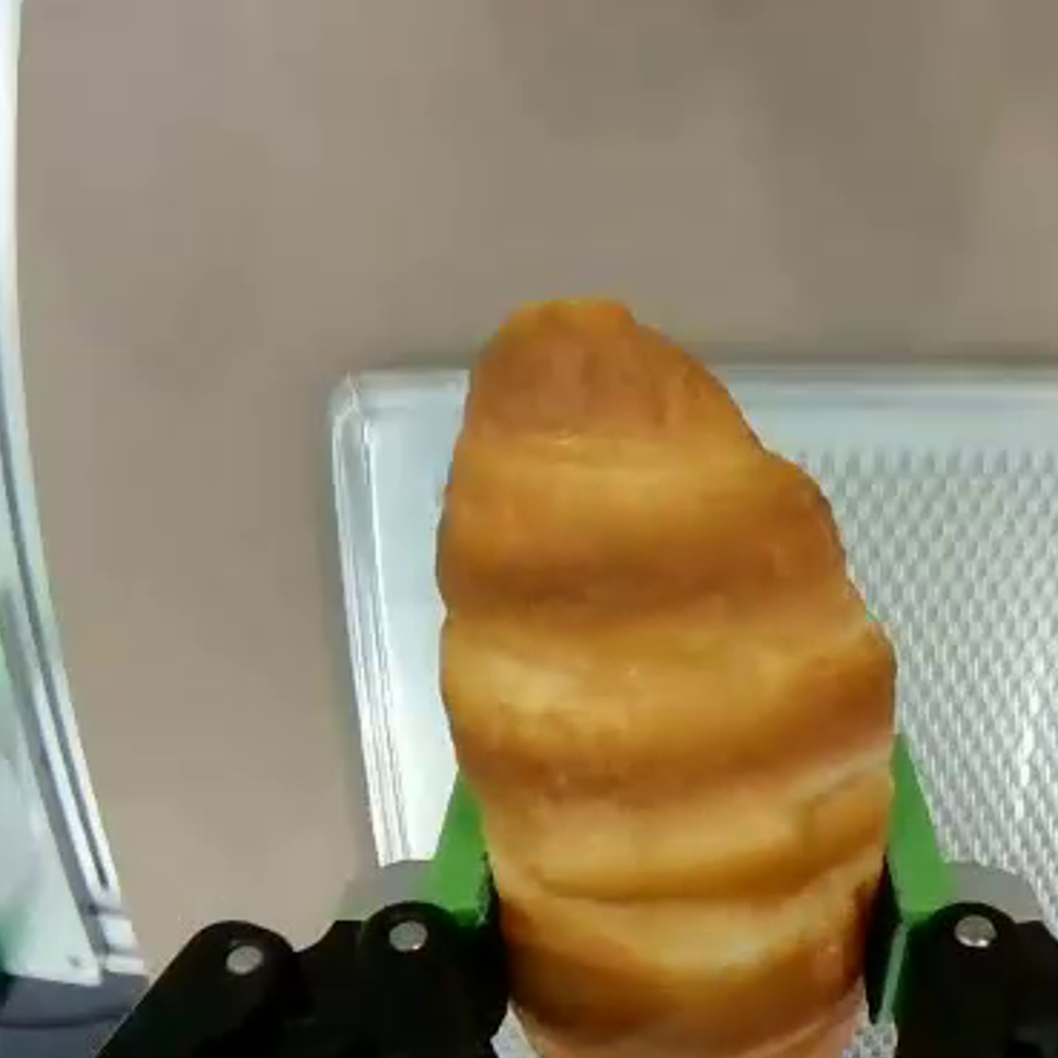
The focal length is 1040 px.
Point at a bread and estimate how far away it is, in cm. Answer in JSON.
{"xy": [666, 663], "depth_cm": 9.9}
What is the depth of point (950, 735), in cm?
34.3
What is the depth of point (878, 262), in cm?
30.0
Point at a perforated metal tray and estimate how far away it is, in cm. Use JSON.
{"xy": [1042, 526], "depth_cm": 32.6}
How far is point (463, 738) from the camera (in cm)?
10.7
